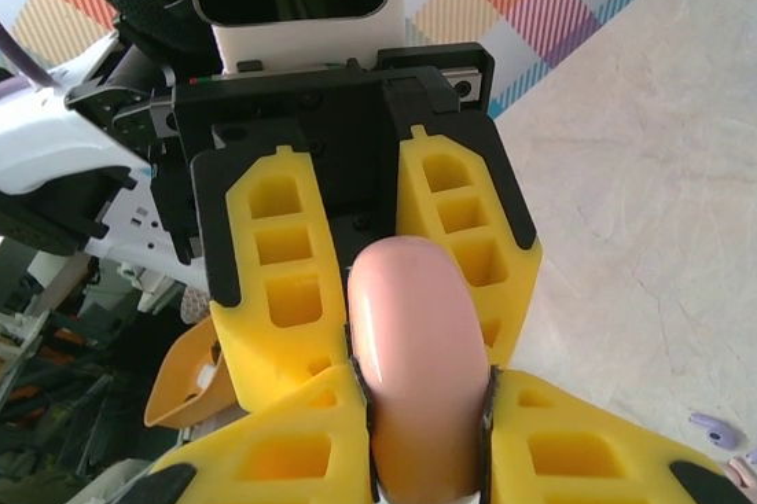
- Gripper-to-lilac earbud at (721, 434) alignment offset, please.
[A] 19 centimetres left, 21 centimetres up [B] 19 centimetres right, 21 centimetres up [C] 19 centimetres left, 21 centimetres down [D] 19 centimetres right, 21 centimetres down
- D
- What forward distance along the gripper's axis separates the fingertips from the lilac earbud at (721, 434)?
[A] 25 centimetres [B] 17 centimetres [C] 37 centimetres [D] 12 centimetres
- B
